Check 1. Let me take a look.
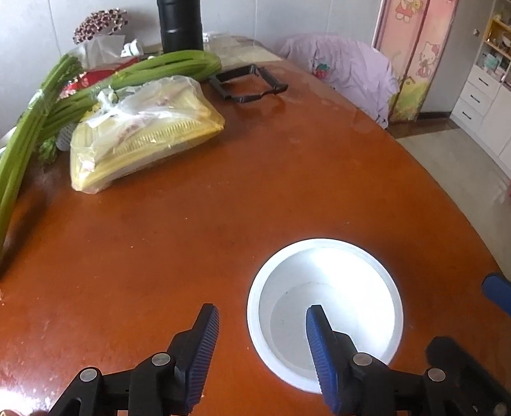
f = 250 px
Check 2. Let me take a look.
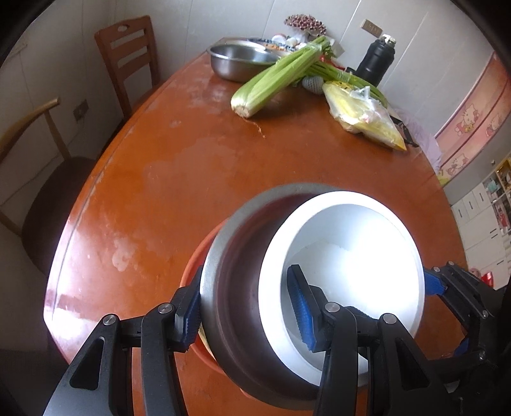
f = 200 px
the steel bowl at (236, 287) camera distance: 4.0 inches
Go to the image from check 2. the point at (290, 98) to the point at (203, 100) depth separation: 2.8 inches
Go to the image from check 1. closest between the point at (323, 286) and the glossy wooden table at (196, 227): the point at (323, 286)
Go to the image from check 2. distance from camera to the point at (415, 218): 11.3 inches
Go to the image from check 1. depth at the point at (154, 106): 12.3 inches
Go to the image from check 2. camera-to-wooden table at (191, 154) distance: 9.1 inches
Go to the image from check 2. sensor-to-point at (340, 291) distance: 5.1 inches
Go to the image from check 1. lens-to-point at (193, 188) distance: 11.5 inches
